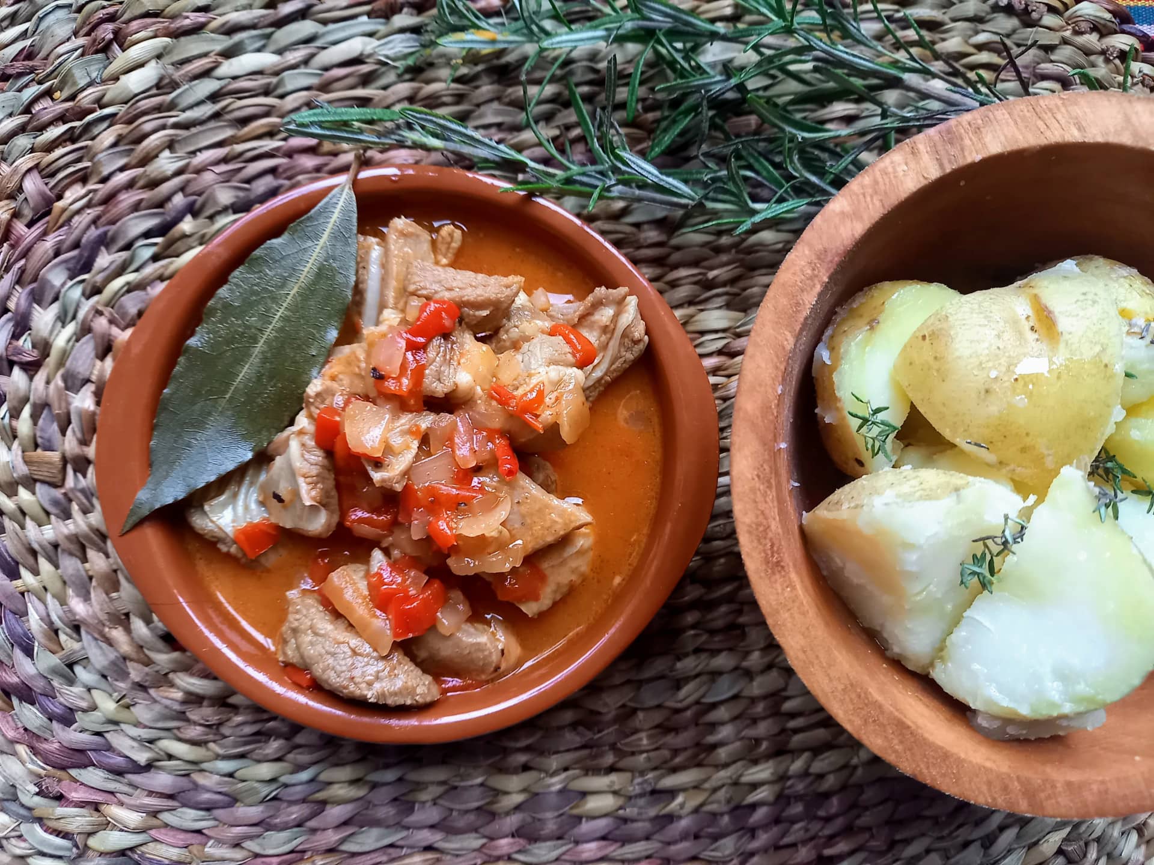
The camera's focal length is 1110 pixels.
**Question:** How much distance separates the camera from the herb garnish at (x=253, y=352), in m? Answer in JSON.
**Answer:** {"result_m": 0.288}

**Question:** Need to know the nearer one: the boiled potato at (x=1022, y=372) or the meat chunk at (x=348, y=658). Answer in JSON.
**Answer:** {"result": "boiled potato"}

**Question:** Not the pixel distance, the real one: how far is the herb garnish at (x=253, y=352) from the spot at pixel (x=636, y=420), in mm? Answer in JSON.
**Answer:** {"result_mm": 102}

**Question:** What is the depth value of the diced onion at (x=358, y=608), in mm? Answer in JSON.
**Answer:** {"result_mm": 278}

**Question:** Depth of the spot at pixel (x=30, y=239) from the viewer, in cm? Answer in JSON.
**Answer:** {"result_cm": 31.3}

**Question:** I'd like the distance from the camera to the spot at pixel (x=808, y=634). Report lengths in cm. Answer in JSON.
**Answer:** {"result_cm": 22.6}

